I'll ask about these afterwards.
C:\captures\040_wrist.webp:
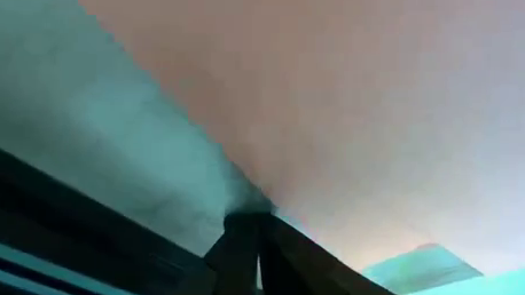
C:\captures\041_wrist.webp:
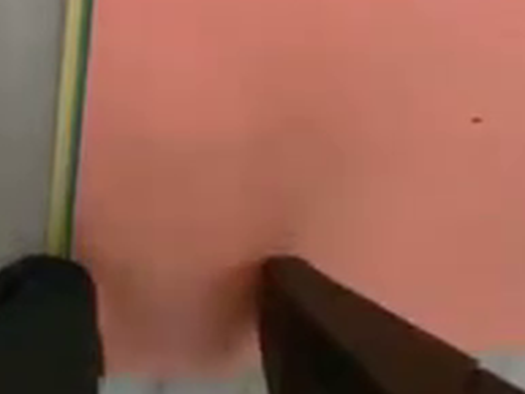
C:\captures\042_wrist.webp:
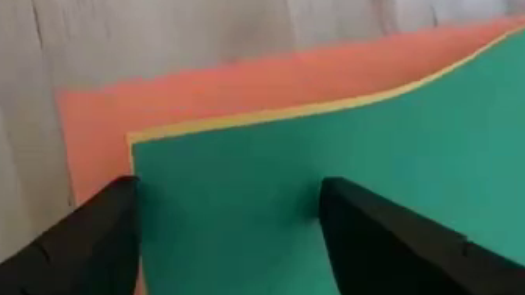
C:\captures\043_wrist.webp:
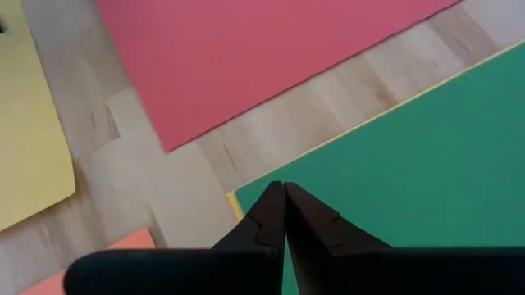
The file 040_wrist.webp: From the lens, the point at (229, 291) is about 60 millimeters away.
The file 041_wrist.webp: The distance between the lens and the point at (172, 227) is 99 millimeters.
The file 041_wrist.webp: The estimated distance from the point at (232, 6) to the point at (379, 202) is 32 millimeters.
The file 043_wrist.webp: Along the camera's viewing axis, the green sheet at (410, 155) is 168 millimeters out.
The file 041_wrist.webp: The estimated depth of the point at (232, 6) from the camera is 90 millimeters.
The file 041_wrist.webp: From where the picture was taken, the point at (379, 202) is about 109 millimeters away.
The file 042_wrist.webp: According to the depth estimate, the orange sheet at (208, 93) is 141 millimeters from the camera.
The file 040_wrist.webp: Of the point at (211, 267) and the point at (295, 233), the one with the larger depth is the point at (295, 233).
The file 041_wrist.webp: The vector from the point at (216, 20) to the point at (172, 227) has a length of 24 millimeters.
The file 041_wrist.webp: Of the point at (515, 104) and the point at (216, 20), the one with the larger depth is the point at (515, 104).
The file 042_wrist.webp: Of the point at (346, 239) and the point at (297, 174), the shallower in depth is the point at (346, 239).
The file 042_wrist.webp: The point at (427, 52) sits 188 millimeters from the camera.
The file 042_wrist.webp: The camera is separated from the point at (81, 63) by 121 millimeters.
